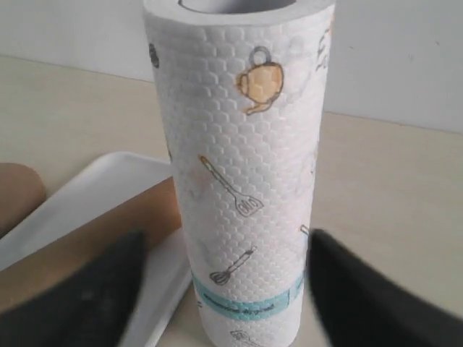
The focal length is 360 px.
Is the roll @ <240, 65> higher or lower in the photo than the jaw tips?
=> higher
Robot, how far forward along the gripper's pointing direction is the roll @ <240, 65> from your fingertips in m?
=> approximately 0.032 metres
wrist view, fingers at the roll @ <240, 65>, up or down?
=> up
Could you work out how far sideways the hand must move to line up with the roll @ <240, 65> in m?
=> 0.005 metres right
